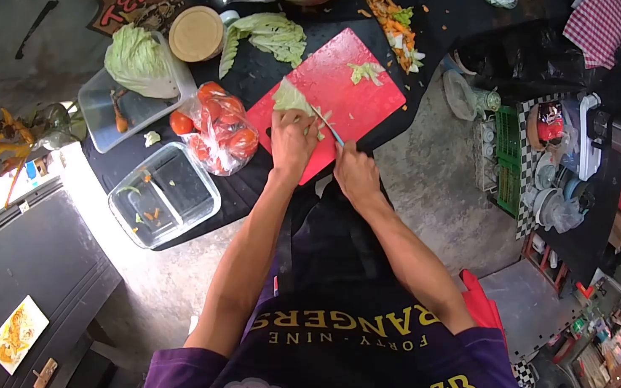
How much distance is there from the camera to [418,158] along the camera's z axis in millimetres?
1242

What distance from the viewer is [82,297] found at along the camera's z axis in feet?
3.216

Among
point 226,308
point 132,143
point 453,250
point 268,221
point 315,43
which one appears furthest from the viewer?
point 453,250

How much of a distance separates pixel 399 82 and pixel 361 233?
303mm

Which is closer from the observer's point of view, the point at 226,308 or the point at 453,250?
the point at 226,308

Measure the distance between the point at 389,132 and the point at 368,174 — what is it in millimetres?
110

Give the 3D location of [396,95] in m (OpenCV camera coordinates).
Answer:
(0.170, -0.188, 0.458)

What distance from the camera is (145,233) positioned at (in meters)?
0.551

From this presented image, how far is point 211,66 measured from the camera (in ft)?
1.376

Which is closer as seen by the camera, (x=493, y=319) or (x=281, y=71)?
(x=281, y=71)

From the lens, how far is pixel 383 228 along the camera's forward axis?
402 millimetres

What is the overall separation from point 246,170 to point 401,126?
32.7cm

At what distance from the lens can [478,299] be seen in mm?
1209

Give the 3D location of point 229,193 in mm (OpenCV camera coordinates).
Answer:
(-171, 0, 534)

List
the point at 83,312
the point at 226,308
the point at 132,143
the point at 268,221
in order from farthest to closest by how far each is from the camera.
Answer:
the point at 83,312, the point at 132,143, the point at 268,221, the point at 226,308

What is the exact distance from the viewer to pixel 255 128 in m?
0.462

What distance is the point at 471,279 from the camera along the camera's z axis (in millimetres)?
1370

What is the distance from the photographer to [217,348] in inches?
9.24

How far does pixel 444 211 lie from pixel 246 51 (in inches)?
53.47

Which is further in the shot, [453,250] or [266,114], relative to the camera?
[453,250]

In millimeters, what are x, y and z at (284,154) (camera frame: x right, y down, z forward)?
(-43, -65, 422)

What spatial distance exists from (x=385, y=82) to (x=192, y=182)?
447mm

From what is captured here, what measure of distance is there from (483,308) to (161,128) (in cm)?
168.4
